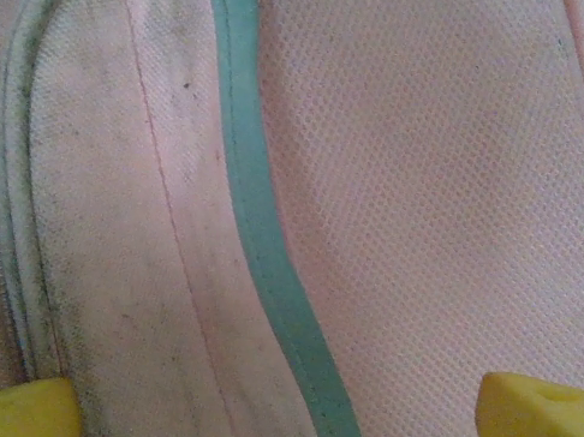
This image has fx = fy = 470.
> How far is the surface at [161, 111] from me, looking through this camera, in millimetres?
Approx. 101 mm.
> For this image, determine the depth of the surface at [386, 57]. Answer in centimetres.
Approx. 10.9 cm.
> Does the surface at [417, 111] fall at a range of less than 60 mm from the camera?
No.
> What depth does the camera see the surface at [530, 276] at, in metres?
Approx. 0.119 m.
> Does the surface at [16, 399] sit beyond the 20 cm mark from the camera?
No.
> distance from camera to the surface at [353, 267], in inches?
Approx. 4.2 in.
